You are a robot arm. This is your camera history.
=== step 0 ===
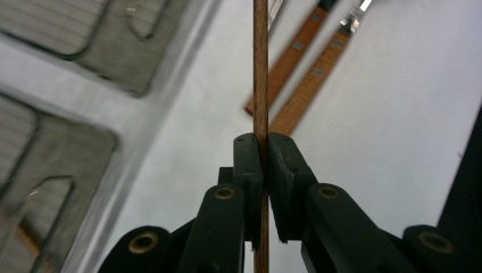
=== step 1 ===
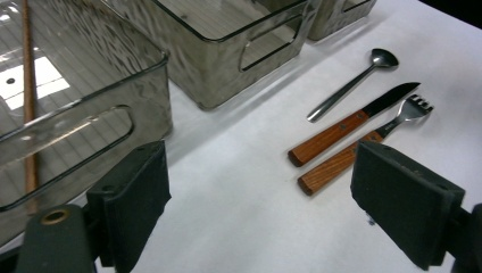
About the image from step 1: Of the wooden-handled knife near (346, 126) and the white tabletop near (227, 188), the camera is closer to the white tabletop.
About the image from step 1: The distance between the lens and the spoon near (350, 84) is 27 cm.
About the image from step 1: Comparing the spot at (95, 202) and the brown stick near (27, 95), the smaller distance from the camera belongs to the spot at (95, 202).
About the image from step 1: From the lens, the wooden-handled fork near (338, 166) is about 20 cm away.
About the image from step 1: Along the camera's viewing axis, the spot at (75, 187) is 16 cm out.
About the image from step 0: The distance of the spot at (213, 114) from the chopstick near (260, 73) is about 11 cm.
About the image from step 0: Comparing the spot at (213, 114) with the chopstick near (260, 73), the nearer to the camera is the chopstick near (260, 73).
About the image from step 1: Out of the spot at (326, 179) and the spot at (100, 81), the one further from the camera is the spot at (100, 81).
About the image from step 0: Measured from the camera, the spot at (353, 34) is 19 cm away.
